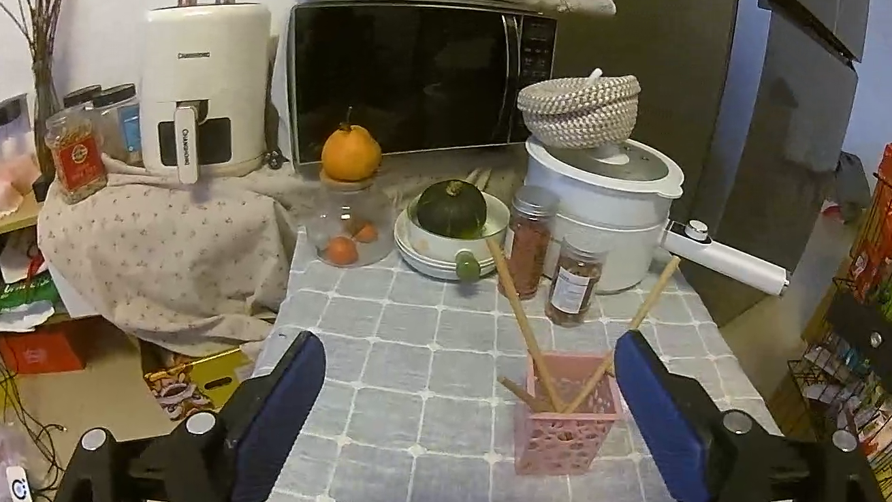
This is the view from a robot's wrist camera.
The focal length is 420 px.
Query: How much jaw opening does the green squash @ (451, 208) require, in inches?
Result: 4.0
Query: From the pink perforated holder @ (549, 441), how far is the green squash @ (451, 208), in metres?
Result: 0.349
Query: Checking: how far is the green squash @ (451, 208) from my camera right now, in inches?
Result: 22.9
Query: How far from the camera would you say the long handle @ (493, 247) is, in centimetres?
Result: 35.6
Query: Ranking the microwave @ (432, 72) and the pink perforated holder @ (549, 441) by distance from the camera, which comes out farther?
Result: microwave
